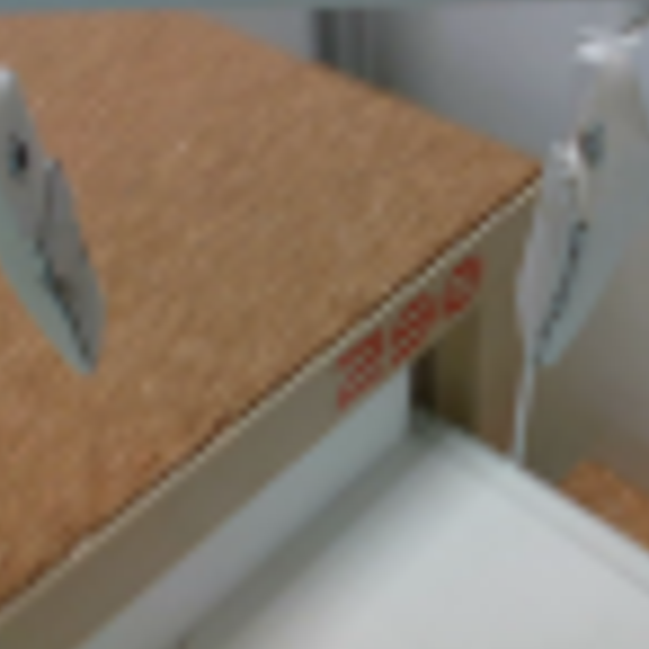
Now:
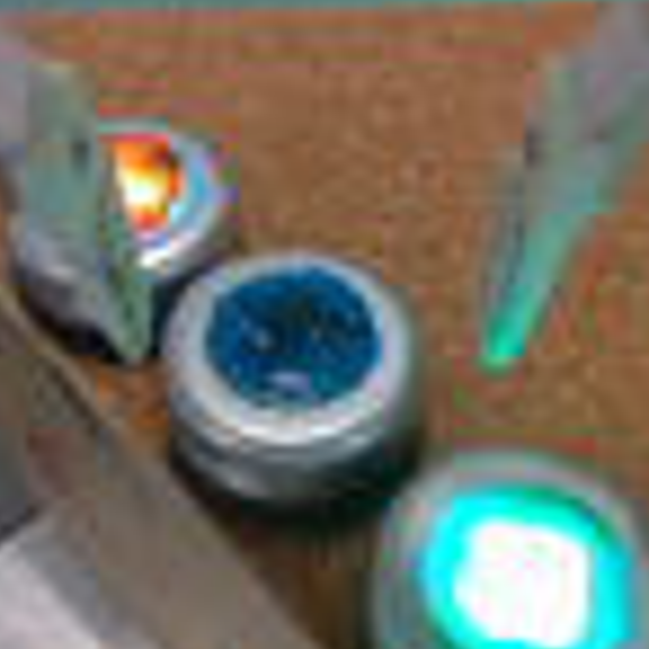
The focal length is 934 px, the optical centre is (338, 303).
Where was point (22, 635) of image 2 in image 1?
out of view
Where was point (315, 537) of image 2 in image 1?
out of view
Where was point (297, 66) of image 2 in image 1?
out of view
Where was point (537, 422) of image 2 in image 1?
out of view
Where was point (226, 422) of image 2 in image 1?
out of view
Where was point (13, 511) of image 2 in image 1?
out of view
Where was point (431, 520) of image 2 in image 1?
out of view
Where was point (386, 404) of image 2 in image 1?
out of view
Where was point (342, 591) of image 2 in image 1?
out of view
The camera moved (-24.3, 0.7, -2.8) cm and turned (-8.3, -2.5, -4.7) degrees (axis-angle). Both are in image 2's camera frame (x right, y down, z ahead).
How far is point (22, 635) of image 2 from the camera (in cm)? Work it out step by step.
In image 1: out of view, so can't triangulate
Depth ≈ 66.4 cm
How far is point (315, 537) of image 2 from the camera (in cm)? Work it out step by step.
In image 1: out of view, so can't triangulate
Depth ≈ 24.6 cm
